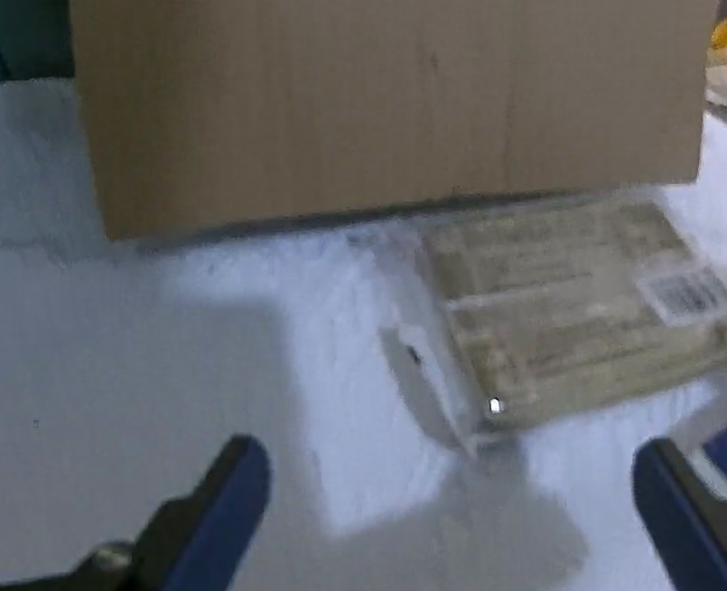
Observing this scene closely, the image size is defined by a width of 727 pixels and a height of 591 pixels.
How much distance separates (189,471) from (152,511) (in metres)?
0.017

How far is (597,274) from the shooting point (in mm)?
180

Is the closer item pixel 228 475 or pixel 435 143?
pixel 228 475

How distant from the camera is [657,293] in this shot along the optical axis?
0.172m

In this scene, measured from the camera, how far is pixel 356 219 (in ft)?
0.769

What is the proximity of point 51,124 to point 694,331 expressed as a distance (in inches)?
14.71

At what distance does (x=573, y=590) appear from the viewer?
127mm

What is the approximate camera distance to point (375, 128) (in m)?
0.191

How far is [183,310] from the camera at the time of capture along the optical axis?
202 millimetres

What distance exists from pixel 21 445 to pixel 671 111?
0.288 metres

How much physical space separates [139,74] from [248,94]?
39 mm

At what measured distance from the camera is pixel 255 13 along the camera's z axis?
0.532 ft

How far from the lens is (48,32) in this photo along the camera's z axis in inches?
13.15

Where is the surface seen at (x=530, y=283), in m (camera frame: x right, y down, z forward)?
(0.055, -0.004, 0.179)

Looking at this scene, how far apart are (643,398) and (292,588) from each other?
0.127 m

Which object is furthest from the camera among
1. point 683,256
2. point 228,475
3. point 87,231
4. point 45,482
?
point 87,231

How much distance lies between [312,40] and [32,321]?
0.501 ft

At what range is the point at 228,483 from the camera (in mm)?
95

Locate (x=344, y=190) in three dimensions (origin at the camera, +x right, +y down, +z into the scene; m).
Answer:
(-0.007, -0.039, 0.203)

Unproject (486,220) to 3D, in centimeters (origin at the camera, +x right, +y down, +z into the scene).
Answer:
(4.6, -2.8, 20.4)

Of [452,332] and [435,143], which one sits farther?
[435,143]

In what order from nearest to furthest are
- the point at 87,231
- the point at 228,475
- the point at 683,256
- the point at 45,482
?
the point at 228,475, the point at 45,482, the point at 683,256, the point at 87,231

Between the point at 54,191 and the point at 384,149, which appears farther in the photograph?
the point at 54,191
